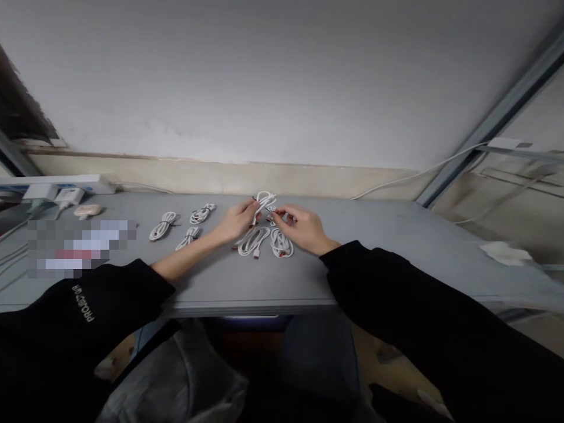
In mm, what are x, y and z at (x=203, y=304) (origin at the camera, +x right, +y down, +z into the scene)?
(-106, 167, 241)

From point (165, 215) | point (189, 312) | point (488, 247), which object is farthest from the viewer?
point (488, 247)

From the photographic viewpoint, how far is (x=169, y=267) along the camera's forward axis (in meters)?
0.22

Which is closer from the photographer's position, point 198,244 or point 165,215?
point 198,244

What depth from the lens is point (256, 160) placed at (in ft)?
1.63

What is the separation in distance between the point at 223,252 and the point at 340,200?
1.482 feet

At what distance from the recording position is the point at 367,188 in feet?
2.00

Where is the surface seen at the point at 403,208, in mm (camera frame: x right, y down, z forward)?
(377, -13, 622)

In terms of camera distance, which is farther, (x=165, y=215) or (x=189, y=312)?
(x=165, y=215)

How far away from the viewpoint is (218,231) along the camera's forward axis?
257 millimetres

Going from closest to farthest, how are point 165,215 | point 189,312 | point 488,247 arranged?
point 189,312 → point 165,215 → point 488,247

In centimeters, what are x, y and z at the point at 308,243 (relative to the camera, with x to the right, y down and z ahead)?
(4.1, 6.8, 30.5)

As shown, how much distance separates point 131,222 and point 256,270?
0.29 metres

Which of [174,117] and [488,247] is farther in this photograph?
[488,247]

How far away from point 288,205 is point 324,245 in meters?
0.10

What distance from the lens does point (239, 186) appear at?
1.771ft

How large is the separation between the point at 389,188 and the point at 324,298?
0.51 metres

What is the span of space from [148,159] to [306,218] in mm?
467

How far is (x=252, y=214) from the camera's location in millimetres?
300

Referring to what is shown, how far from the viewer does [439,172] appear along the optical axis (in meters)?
0.59

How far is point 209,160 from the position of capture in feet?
1.58

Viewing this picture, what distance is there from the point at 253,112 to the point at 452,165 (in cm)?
56.8

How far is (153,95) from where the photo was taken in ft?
1.25
